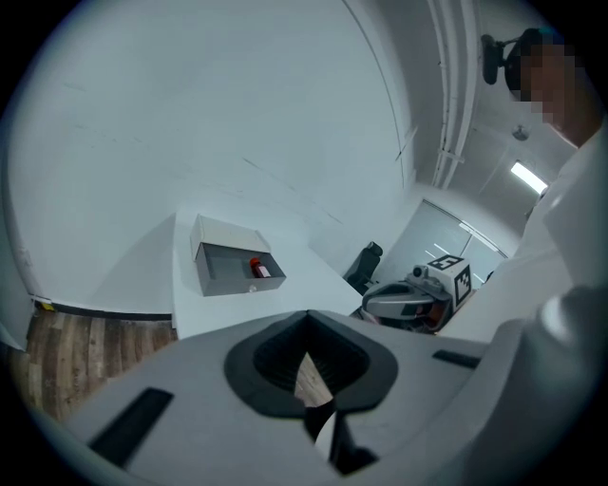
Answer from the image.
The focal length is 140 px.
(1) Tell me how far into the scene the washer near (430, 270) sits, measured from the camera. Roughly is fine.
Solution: I'd need a view that shows the washer, and this one doesn't.
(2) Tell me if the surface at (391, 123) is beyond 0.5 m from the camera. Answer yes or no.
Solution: Yes.
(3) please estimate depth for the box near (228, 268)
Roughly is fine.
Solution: 0.37 m.
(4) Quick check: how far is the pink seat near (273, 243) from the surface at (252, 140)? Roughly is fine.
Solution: I can't spot any pink seat.
